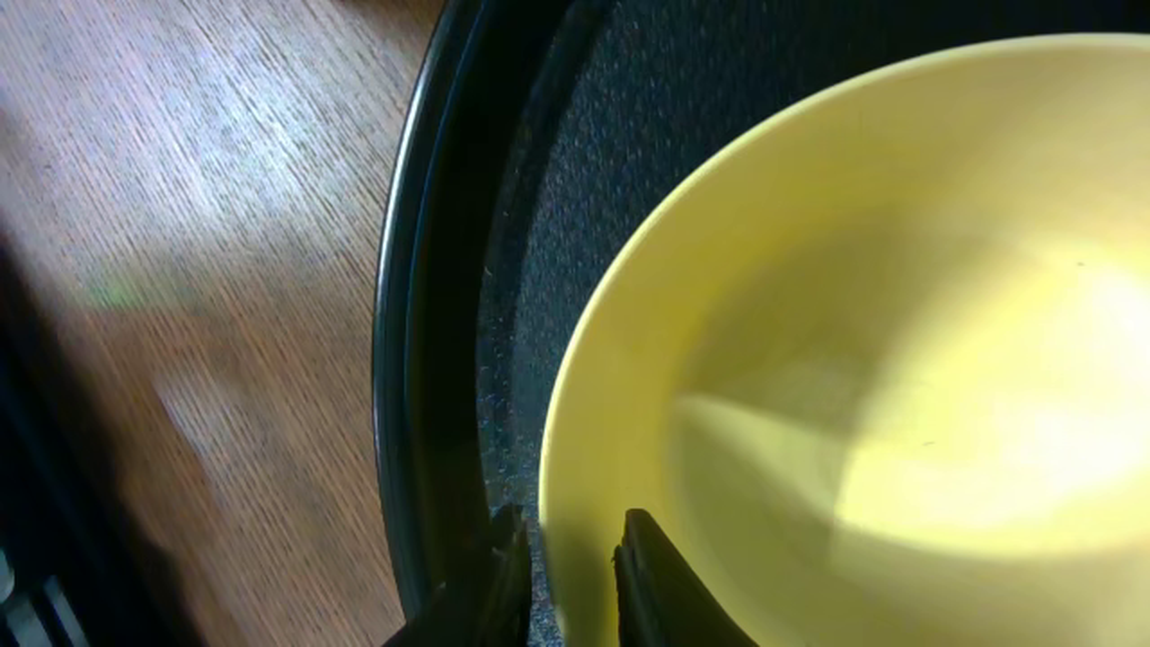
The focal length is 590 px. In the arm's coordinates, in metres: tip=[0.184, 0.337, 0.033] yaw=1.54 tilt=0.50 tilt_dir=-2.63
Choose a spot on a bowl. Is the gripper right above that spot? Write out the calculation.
Bowl: at (852, 392)
Spot straight below the gripper: (568, 536)
Offset right in the image ≈ 0.047 m
Offset up in the image ≈ 0.021 m
Image right, in the arm's axes = (cos(yaw), sin(yaw)) = (cos(1.54), sin(1.54)) = (0.031, 1.000)
Image up, in the arm's axes = (-sin(yaw), cos(yaw)) = (-1.000, 0.031)
Move = offset right * image right + offset up * image up = 0.047 * (0.031, 1.000) + 0.021 * (-1.000, 0.031) = (-0.020, 0.048) m
Goal = tip + move = (0.184, 0.337) + (-0.020, 0.048) = (0.164, 0.385) m
Length of the move = sqrt((-0.020)^2 + 0.048^2) = 0.052 m
Lined up (within 0.02 m)? 0.052 >= 0.02, so no
